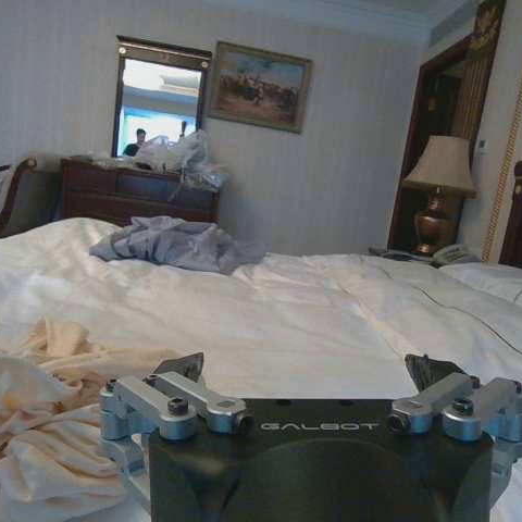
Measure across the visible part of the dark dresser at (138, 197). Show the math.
Real size ≈ 113.9 cm
Endpoints: (63, 187), (217, 208)
Size in pixels = √((217 − 63)² + (208 − 187)²) = 155 px
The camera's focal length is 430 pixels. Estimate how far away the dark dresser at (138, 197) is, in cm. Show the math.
Depth = focal length × real size / size in pixels = 430 × 113.9 / 155 = 316.0 cm
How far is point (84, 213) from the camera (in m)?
3.180
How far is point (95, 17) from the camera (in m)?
3.385
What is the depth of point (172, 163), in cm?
328.5
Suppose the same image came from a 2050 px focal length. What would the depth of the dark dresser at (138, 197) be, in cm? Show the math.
Depth = focal length × real size / size in pixels = 2050 × 113.9 / 155 = 1506.4 cm
